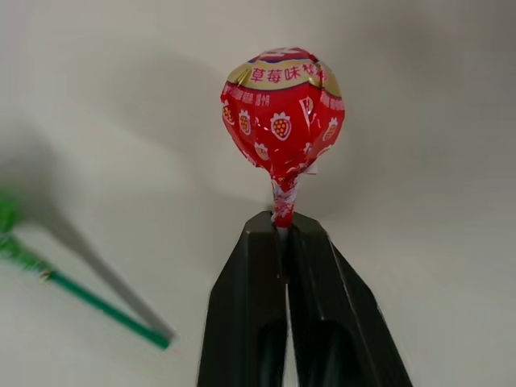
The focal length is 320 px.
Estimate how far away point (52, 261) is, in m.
0.12
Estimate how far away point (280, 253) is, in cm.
7.5
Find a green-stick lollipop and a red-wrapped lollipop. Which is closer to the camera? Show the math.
Green-stick lollipop: pixel (81, 293), depth ≈ 12.2 cm
Red-wrapped lollipop: pixel (282, 112), depth ≈ 7.2 cm
Depths: 7.2 < 12.2
Answer: red-wrapped lollipop
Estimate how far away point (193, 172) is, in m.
0.10
